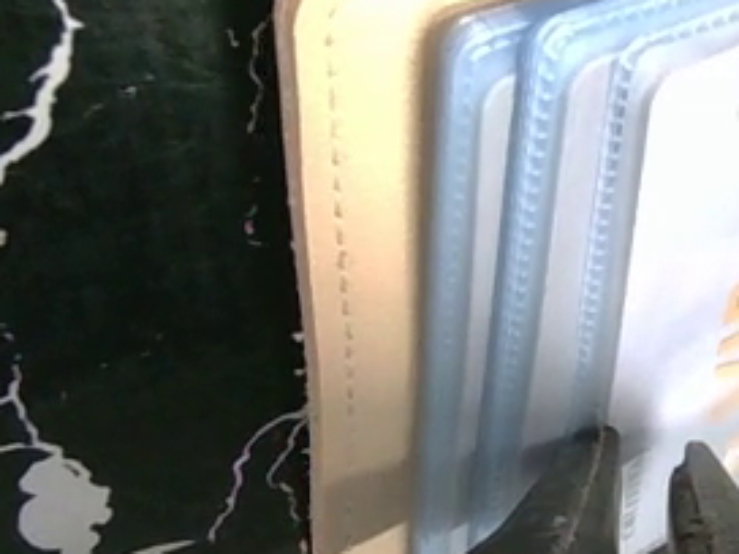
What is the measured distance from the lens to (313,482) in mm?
138

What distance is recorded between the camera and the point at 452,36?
106 mm

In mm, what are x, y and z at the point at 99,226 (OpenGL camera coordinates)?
(-22, 4, -109)

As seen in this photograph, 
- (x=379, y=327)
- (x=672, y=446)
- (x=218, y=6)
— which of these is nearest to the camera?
(x=218, y=6)

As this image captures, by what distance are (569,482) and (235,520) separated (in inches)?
1.62

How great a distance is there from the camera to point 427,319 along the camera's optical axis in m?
0.126

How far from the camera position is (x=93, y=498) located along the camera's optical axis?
5.02 inches

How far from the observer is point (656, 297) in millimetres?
134

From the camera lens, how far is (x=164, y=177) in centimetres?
10.9

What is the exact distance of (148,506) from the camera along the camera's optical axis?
0.132 m

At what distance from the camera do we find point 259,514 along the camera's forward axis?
0.140 metres

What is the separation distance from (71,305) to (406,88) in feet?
0.115

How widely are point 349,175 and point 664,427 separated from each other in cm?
6.3

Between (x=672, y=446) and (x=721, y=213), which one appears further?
(x=672, y=446)

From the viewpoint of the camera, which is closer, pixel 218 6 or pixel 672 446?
pixel 218 6

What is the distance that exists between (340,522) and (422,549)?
1.5 cm

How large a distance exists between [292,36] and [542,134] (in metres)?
0.026

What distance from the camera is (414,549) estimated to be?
0.497ft

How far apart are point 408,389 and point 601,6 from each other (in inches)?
1.89

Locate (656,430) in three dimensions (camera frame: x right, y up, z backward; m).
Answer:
(0.037, -0.020, -0.150)

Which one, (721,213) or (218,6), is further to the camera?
(721,213)

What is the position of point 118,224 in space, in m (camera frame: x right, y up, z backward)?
(-0.021, 0.004, -0.109)

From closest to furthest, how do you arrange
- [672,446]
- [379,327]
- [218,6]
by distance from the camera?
[218,6]
[379,327]
[672,446]
